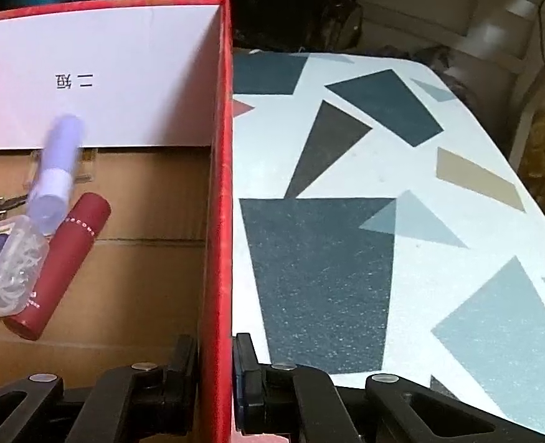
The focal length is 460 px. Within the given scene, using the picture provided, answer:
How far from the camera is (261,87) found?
46.9cm

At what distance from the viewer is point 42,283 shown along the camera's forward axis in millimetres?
232

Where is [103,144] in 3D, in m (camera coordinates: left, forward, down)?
(0.131, 0.344, -0.061)

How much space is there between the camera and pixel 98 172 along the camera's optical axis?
0.334m

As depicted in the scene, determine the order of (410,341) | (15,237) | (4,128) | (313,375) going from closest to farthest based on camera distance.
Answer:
(313,375)
(15,237)
(410,341)
(4,128)

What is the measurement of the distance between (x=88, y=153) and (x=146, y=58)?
0.094 m

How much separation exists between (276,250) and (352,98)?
0.770 feet

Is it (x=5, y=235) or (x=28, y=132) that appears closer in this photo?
(x=5, y=235)

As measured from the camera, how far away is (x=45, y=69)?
0.303 m

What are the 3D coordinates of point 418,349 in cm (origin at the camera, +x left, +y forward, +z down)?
(-8.8, 26.1, 7.5)

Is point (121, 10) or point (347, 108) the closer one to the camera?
point (121, 10)

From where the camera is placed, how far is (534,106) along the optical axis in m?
0.819

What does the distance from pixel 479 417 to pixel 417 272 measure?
24.2cm

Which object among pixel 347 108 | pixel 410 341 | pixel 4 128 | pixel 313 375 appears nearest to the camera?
pixel 313 375

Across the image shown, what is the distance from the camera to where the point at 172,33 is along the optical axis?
0.302 metres

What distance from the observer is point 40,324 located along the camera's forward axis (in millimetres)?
225

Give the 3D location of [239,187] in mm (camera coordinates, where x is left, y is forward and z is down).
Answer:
(25, 351, -26)

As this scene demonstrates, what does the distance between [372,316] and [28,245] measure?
0.204m

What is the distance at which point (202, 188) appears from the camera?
329 millimetres

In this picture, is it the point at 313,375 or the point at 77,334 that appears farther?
the point at 77,334

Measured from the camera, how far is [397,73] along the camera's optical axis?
0.535m

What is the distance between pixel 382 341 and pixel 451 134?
26.7 centimetres
